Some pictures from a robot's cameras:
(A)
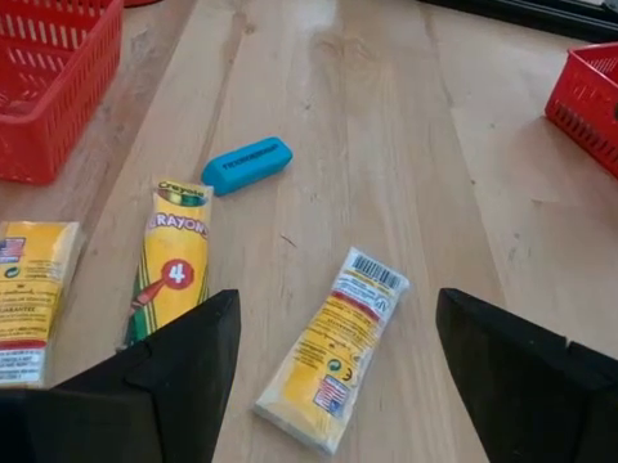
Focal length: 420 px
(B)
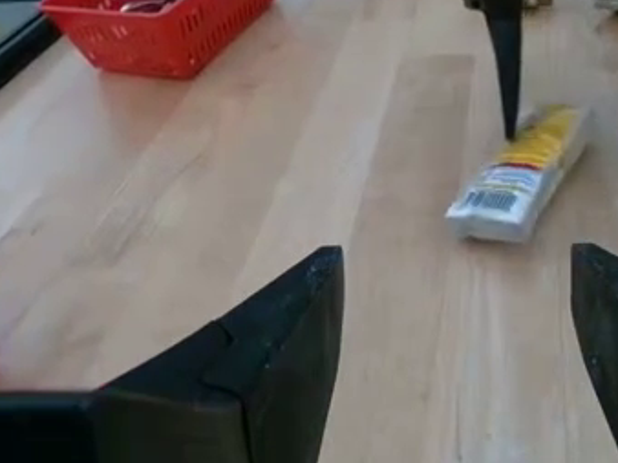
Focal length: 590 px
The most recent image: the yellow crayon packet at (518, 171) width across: 3.1 cm.
